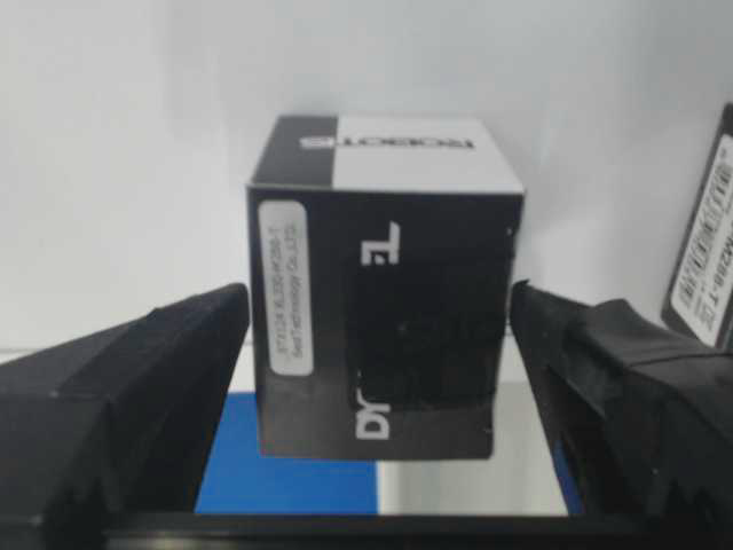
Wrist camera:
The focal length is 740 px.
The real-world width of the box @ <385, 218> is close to 0.05 meters.
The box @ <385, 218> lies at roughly 0.13 meters from the camera.
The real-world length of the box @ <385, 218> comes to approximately 0.07 meters.
